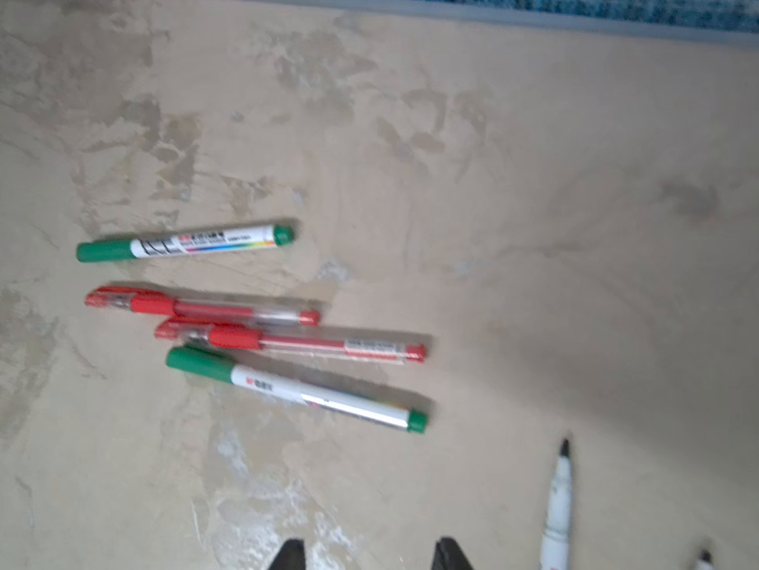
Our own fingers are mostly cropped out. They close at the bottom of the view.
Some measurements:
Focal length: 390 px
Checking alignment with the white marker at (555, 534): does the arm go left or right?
Right, as far as I can tell.
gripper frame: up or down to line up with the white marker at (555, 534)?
Shift down.
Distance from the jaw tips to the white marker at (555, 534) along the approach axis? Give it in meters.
0.047 m forward.
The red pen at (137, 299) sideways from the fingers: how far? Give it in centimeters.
From here, 13.0 cm to the left.
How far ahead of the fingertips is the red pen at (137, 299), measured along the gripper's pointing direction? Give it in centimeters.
15.1 cm.
